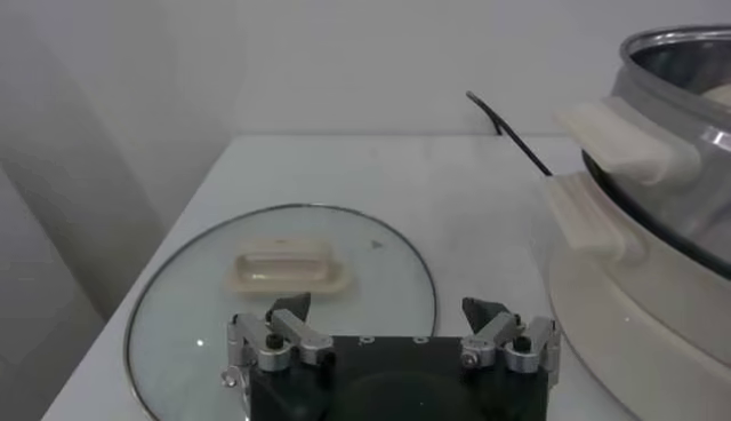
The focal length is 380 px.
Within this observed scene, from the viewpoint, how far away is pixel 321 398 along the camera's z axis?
12.7 centimetres

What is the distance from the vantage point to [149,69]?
56.0cm

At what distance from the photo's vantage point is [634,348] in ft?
0.804

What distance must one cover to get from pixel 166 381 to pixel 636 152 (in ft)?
1.127

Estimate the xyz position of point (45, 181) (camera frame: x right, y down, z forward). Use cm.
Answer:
(-58.1, -5.5, 67.0)

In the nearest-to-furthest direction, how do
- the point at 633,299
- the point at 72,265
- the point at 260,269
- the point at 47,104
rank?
1. the point at 633,299
2. the point at 260,269
3. the point at 47,104
4. the point at 72,265

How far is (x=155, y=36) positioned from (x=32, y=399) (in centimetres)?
57.1

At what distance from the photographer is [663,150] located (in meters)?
0.186

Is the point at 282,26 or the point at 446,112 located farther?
the point at 446,112

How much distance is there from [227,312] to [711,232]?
340 mm

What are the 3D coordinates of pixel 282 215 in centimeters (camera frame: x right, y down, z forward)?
(-9.9, 0.4, 44.2)

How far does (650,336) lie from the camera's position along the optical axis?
233mm

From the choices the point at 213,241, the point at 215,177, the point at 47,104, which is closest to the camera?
the point at 213,241

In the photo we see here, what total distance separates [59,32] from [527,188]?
0.687 meters

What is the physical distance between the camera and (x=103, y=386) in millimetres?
285

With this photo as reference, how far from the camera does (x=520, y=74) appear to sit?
22.56 inches

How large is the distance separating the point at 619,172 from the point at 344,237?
0.906 ft

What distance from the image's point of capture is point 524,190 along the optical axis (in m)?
0.494

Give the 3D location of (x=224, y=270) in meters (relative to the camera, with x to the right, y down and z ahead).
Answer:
(-0.142, 0.058, 0.372)

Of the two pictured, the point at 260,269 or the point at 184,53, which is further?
the point at 184,53

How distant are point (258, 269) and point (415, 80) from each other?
1.283ft

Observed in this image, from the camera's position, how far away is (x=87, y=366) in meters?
0.299

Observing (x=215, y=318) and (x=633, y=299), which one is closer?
(x=633, y=299)
